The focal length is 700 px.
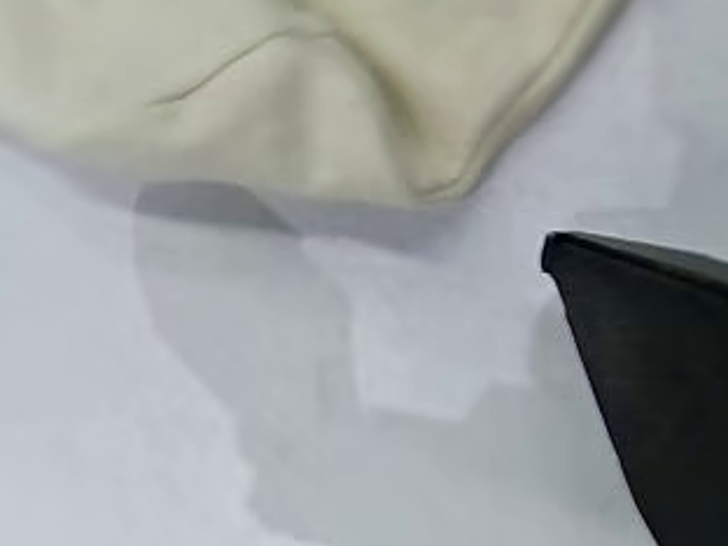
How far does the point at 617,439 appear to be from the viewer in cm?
9.2

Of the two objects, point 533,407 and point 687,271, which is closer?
point 687,271

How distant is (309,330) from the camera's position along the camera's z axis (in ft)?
0.475

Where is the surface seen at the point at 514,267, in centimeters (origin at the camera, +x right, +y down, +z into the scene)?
(2.7, -0.1, 13.4)

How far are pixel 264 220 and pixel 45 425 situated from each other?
0.241 feet

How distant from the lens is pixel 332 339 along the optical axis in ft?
0.470

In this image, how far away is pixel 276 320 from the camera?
14.7 cm

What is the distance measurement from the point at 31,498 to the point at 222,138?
0.098 metres

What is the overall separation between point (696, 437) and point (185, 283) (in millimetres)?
107

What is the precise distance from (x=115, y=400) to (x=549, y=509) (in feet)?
0.305

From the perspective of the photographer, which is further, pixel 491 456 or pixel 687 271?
pixel 491 456

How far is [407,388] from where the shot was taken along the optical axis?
5.43 inches

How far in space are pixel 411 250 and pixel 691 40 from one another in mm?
60

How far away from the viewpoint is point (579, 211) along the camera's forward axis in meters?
0.133

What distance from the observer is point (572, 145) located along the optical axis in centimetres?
13.3

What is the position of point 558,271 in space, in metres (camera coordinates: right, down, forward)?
(0.027, 0.000, 0.103)

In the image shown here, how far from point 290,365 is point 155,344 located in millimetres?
34

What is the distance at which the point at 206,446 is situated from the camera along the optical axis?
149mm

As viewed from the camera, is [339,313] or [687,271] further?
[339,313]

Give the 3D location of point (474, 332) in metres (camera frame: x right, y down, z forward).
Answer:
(0.020, 0.011, 0.136)

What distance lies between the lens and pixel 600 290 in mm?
94
